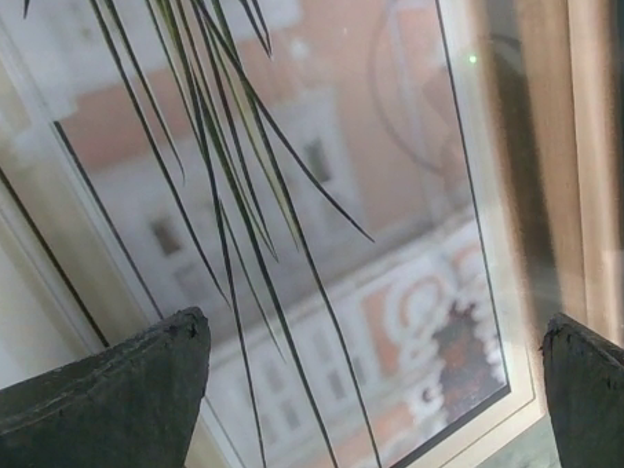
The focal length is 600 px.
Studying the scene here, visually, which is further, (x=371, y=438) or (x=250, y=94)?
(x=371, y=438)

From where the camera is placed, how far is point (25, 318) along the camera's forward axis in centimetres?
14.1

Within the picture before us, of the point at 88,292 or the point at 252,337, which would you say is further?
the point at 252,337

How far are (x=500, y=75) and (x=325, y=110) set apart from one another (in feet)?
0.19

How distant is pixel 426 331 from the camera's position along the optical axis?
0.19 metres

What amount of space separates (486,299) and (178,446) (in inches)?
4.57

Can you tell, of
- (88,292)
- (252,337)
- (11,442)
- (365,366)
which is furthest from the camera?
(365,366)

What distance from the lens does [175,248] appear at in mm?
150

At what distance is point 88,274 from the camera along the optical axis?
0.14 meters

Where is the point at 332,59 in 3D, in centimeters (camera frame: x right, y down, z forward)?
(0.6, -4.4, 15.1)

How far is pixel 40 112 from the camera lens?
0.423 feet

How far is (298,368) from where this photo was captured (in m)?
0.18

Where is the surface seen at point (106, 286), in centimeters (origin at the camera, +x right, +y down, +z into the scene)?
(-4.7, 1.2, 14.6)

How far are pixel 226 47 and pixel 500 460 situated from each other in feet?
0.65

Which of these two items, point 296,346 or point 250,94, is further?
point 296,346

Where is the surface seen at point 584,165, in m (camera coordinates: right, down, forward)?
(0.098, -0.025, 0.203)

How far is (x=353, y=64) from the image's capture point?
0.15 m

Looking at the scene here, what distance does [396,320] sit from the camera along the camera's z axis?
0.19 meters

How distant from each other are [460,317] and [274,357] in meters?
0.07

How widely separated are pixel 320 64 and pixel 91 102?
0.174 ft

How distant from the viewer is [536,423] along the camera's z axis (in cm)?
24.5

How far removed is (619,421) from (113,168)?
0.11m

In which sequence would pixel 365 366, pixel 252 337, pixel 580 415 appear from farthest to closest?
pixel 365 366, pixel 252 337, pixel 580 415
